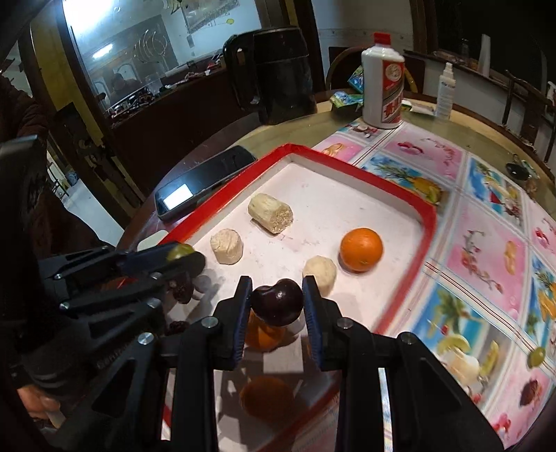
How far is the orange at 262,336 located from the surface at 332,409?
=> around 72mm
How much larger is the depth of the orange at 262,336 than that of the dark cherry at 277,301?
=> around 28mm
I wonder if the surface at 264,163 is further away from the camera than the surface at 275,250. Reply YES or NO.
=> YES
